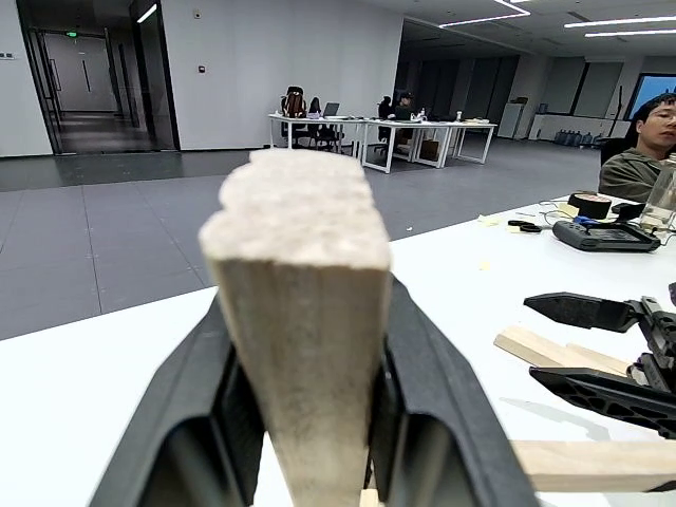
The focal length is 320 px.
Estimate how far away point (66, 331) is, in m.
0.387
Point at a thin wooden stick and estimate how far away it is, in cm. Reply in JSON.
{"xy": [303, 282], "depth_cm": 5.0}
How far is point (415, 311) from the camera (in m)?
0.067
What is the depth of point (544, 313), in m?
0.300
